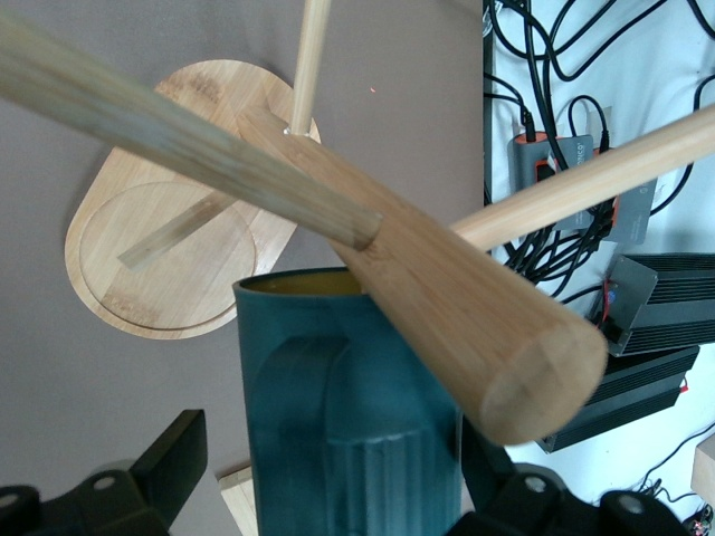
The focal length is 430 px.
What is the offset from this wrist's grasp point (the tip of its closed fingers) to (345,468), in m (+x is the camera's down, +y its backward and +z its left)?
(-0.011, 0.050, -0.006)

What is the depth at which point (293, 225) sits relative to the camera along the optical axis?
341mm

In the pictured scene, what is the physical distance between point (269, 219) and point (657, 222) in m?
0.484

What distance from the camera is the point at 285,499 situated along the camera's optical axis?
0.396 feet

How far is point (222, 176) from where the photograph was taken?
71 millimetres

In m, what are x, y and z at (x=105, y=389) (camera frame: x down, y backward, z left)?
(0.096, -0.354, 0.210)

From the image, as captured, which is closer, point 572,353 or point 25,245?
point 572,353

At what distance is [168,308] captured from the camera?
0.333m

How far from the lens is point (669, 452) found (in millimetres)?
897

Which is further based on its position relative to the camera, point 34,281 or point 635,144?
point 34,281

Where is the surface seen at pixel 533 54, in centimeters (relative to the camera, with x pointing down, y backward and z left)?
(-16.1, -31.5, -12.6)

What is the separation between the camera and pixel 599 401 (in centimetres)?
56.6

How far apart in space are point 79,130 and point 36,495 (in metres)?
0.091

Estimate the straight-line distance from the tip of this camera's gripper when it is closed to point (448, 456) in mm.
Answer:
50

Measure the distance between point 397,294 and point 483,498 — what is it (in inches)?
2.98

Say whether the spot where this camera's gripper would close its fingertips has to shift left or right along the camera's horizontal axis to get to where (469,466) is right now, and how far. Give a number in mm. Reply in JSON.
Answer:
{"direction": "right", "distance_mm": 45}

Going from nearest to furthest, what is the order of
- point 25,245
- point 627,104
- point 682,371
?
point 25,245 < point 627,104 < point 682,371

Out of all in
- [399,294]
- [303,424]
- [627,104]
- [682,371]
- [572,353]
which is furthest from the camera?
[682,371]

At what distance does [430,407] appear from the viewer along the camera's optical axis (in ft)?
0.399

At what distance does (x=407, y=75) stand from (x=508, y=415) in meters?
0.317

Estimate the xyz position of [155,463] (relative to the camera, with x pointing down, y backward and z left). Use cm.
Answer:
(5.1, -11.5, 5.5)

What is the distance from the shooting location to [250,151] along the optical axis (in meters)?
0.074

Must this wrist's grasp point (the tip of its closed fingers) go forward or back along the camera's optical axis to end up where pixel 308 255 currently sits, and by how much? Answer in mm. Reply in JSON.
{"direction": "forward", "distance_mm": 204}

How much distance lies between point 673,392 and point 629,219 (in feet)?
1.182

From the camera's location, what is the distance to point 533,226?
0.098 metres

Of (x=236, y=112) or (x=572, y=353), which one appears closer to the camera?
(x=572, y=353)

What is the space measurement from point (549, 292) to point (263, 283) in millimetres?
442
